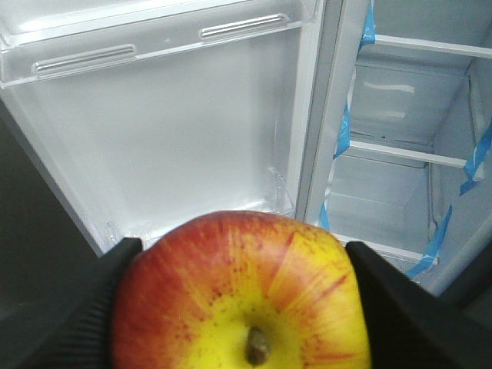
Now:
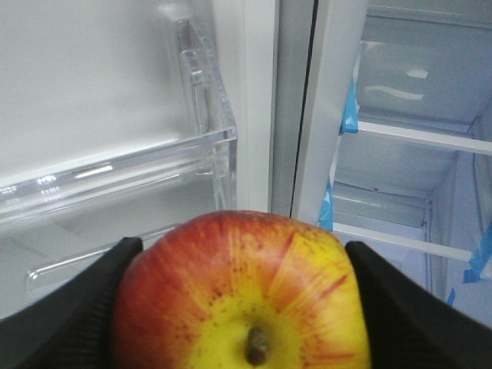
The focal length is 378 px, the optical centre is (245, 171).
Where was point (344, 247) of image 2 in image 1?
on the gripper
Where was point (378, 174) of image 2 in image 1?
[386, 120]
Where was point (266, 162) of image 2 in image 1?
[321, 12]
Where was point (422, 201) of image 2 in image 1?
[425, 145]
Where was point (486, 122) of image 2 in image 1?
[479, 62]
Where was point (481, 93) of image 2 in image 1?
[475, 37]
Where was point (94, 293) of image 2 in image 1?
on the gripper
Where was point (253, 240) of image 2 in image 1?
moved
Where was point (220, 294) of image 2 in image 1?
moved
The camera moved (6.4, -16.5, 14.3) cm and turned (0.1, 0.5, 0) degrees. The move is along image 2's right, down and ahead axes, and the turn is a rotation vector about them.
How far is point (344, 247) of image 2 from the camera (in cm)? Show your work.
Same point in image 1: it moves with the camera, so can't triangulate
Estimated depth ~ 11.2 cm
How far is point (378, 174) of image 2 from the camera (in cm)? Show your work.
Same point in image 1: (386, 120)
Lens distortion: small
Without the rotation = (386, 120) rotated by (-0.1, -0.5, 0) degrees = (382, 121)
Parallax in y = 121 - 174 = -53 px
Pixels from centre = 121 - 171 = -50 px
Depth = (focal length * move down - pixels from centre * move ahead) / parallax = (378 * (-16.5) - (-50) * 14.3) / (-53) = (-6237 - (-715)) / (-53) = -5522 / (-53) = 104.2 cm
